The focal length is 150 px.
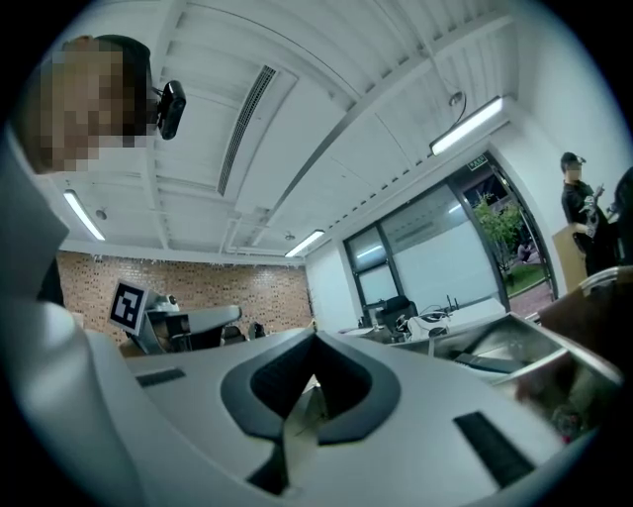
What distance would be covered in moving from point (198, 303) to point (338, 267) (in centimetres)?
302.7

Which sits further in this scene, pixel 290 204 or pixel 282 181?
pixel 290 204

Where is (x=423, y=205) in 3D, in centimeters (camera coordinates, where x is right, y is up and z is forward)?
(195.9, 86.6, 235.5)

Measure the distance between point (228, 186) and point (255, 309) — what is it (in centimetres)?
255.2

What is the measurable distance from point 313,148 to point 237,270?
2981 mm

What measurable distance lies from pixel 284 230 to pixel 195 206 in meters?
1.700

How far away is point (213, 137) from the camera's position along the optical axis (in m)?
1.159

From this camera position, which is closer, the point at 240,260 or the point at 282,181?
the point at 282,181

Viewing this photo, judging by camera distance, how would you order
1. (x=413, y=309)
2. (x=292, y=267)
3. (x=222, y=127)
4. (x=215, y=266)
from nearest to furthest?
(x=222, y=127)
(x=413, y=309)
(x=215, y=266)
(x=292, y=267)

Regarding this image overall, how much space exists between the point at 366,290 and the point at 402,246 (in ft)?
3.839

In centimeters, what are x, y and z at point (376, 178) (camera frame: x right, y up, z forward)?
(98.4, 123.5, 226.4)

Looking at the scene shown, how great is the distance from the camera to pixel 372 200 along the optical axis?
106.70 inches

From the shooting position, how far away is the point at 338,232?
3.260 meters

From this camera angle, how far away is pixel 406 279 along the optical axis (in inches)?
97.41

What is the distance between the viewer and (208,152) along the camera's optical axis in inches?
50.50

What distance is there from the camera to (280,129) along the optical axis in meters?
1.048

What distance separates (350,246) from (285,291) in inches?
76.77

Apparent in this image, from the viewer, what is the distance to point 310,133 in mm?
1141

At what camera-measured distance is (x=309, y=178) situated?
5.762ft

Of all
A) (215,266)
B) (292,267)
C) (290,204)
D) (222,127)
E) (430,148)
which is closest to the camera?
(222,127)

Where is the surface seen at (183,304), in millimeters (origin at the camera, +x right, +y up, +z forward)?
(-2604, -1012, 2236)

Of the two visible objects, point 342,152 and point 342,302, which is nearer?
point 342,152

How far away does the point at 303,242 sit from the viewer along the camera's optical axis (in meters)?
2.669
